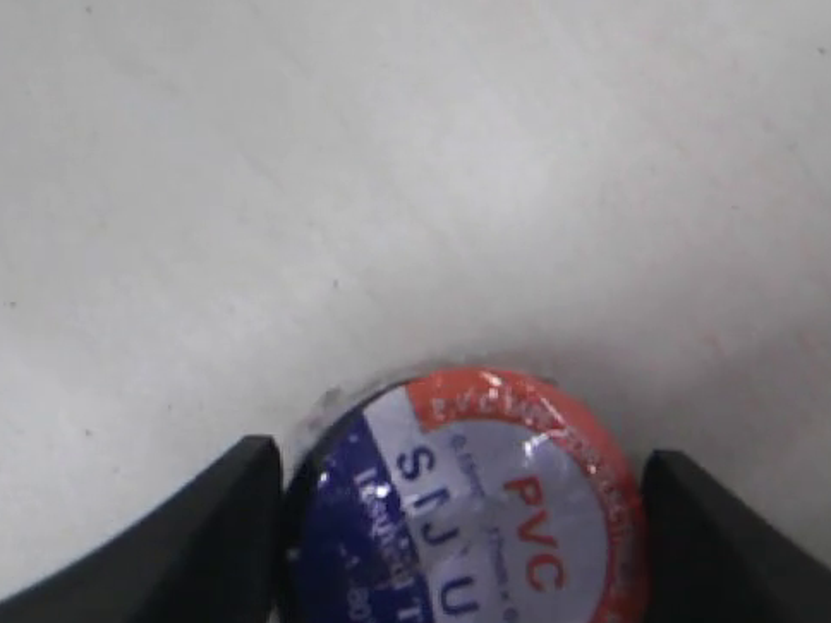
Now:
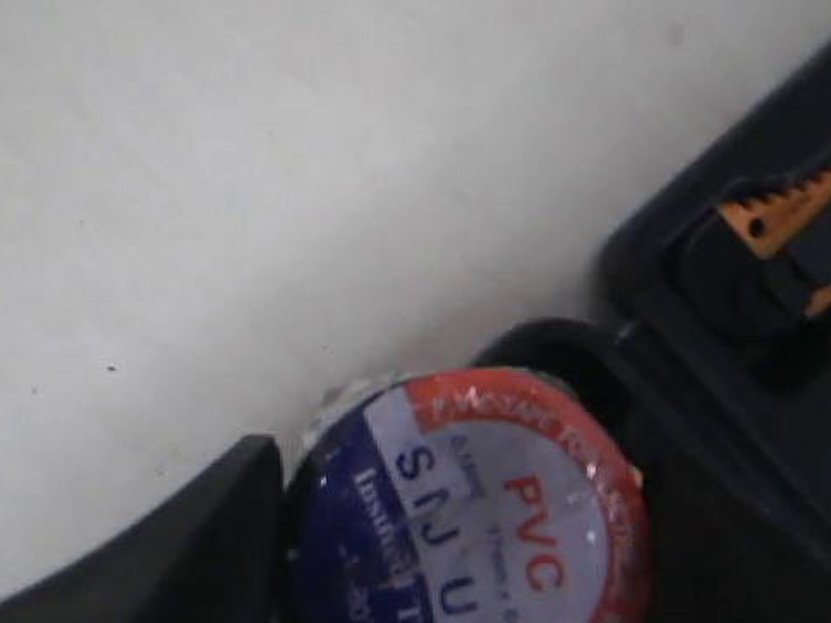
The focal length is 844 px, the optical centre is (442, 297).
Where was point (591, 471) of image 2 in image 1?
moved
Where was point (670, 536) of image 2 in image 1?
on the gripper
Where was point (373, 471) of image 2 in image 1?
moved
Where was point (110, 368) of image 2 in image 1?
hidden
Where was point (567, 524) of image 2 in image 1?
moved
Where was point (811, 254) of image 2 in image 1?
out of view
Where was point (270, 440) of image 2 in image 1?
on the gripper
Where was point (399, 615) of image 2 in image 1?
moved
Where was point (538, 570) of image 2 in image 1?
moved
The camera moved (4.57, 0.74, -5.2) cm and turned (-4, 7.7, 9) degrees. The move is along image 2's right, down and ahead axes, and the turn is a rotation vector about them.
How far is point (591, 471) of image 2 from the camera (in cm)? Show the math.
Same point in image 1: it moved, so can't triangulate
Depth by eye: about 10.6 cm
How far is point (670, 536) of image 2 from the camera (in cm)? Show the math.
Same point in image 1: it moves with the camera, so can't triangulate
Depth by eye: about 10.1 cm
